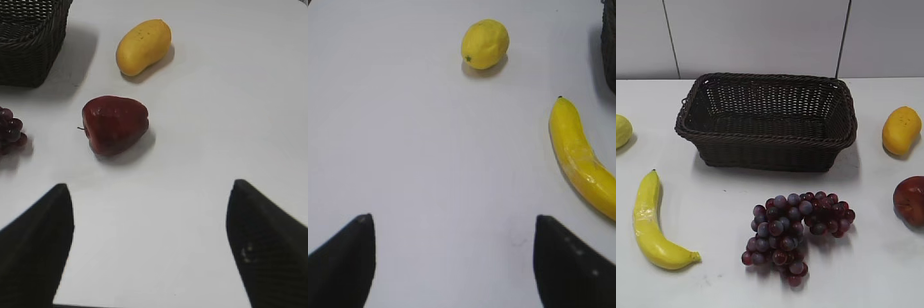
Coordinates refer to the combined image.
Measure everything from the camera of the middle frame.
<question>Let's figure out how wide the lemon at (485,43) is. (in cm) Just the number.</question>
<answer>7.3</answer>
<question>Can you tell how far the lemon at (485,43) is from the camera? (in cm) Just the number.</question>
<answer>44.8</answer>
